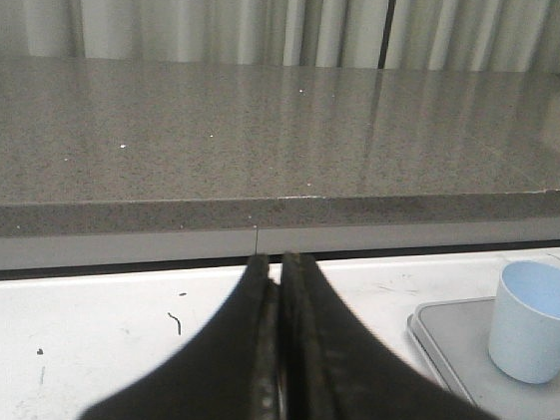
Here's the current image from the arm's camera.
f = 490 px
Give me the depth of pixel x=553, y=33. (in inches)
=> 48.1 in
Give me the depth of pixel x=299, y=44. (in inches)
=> 44.5 in
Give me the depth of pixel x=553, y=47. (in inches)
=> 48.8 in
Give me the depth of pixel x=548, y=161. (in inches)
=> 28.3 in
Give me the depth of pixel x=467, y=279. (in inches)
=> 24.0 in
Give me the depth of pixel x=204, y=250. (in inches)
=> 23.1 in
